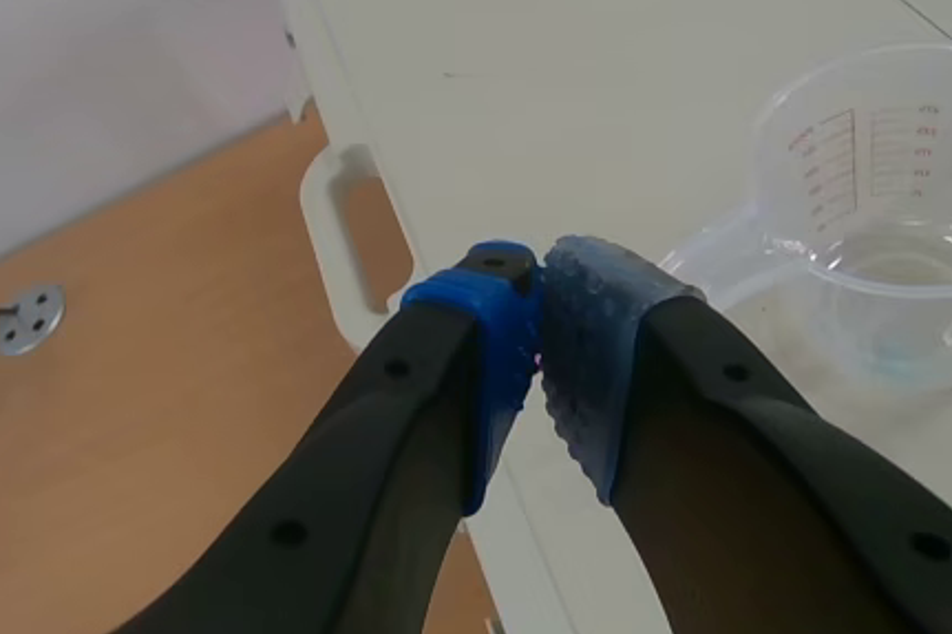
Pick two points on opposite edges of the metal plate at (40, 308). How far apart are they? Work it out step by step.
Real span ≈ 7.1 cm
Opposite edges: (1, 349), (60, 289)
Apparent span = √((60 − 1)² + (349 − 289)²) = 84 px
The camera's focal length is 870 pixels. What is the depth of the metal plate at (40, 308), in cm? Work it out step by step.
Depth = focal length × real span ÷ apparent span = 870 × 7.1 ÷ 84 = 73.5 cm
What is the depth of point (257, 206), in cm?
76.9
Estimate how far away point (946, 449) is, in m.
0.280
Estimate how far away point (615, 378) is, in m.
0.087
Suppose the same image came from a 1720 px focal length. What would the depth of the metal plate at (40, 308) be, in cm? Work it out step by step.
Depth = focal length × real span ÷ apparent span = 1720 × 7.1 ÷ 84 = 145.4 cm
